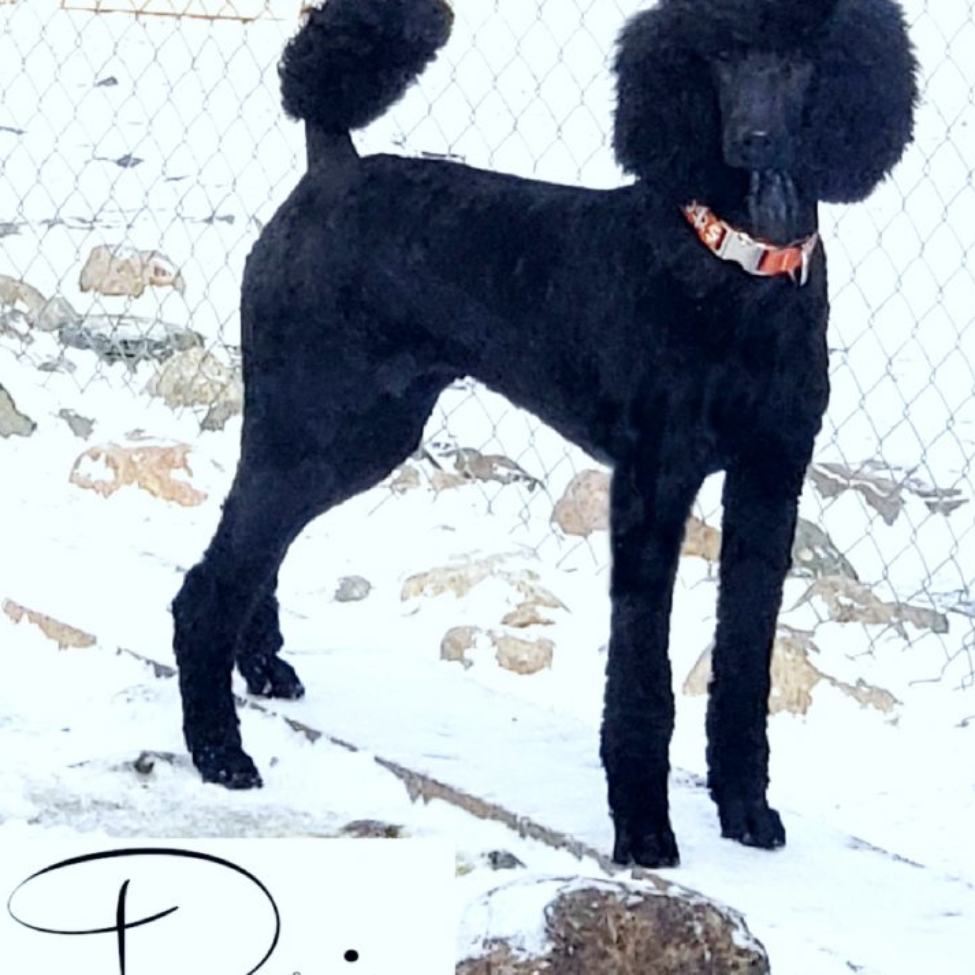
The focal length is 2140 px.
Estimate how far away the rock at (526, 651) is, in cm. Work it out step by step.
Opposite edges: (493, 646), (553, 653)
Actual span ~ 9.5 cm
Span in pixels = sqrt((553 - 493)**2 + (653 - 646)**2) = 60 px
Distance from the camera = focal length * actual span / span in pixels = 2140 * 9.5 / 60 = 338.8 cm
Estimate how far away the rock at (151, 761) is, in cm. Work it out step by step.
Opposite edges: (130, 769), (173, 753)
Actual span ~ 6.1 cm
Span in pixels = sqrt((173 - 130)**2 + (769 - 753)**2) = 46 px
Distance from the camera = focal length * actual span / span in pixels = 2140 * 6.1 / 46 = 283.8 cm
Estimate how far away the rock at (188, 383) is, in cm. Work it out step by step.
Opposite edges: (159, 364), (238, 413)
Actual span ~ 19.2 cm
Span in pixels = sqrt((238 - 159)**2 + (413 - 364)**2) = 93 px
Distance from the camera = focal length * actual span / span in pixels = 2140 * 19.2 / 93 = 441.8 cm
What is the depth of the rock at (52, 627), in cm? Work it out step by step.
Opposite edges: (0, 601), (95, 646)
Actual span ~ 16.8 cm
Span in pixels = sqrt((95 - 0)**2 + (646 - 601)**2) = 105 px
Distance from the camera = focal length * actual span / span in pixels = 2140 * 16.8 / 105 = 342.4 cm
